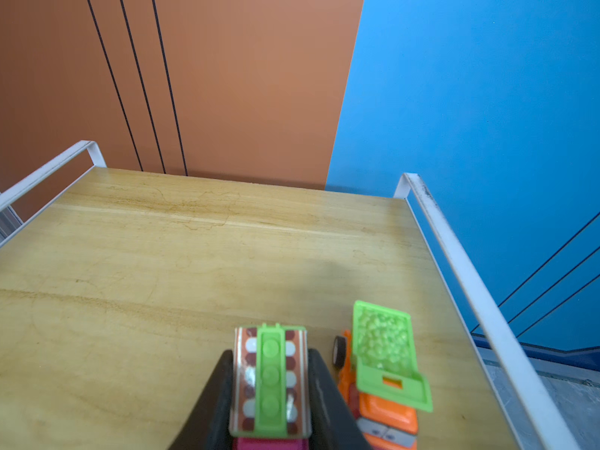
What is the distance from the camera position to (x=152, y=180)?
0.210 metres

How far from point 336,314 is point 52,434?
0.134m

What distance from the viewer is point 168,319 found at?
0.129 metres

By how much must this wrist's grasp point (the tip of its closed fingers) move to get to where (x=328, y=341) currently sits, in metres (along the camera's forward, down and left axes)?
(0.041, 0.009, -0.027)

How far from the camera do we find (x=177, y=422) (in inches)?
3.98

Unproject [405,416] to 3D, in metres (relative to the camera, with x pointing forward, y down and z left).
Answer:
(0.092, 0.060, -0.035)

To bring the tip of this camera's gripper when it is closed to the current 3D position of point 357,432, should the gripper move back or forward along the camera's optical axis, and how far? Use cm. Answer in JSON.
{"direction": "back", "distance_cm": 3.3}

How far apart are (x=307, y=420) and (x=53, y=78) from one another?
437 millimetres

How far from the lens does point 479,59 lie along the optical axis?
0.253 meters

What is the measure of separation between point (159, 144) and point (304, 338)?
1.122ft

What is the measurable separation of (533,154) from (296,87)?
26.9 cm

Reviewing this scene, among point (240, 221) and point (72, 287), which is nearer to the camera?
point (72, 287)

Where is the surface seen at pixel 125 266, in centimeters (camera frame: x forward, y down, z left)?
(14.8, 2.4, 11.1)

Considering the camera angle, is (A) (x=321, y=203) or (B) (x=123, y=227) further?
(A) (x=321, y=203)

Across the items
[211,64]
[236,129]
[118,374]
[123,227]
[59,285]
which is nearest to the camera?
[118,374]

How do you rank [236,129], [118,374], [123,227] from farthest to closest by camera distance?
[236,129]
[123,227]
[118,374]

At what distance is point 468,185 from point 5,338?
43.0 cm

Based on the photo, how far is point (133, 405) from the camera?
10.2 cm

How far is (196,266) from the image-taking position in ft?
0.508

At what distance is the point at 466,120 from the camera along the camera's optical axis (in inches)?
11.34

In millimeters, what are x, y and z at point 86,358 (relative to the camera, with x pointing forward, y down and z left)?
(110, 60, 102)

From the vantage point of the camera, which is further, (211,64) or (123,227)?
(211,64)

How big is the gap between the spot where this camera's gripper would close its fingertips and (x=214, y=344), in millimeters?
44

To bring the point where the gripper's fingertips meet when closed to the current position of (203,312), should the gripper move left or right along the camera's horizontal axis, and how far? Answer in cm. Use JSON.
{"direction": "left", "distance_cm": 4.1}

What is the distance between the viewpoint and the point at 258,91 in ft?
0.910

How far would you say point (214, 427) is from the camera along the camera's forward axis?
2.41 inches

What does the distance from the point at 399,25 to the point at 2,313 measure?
0.348m
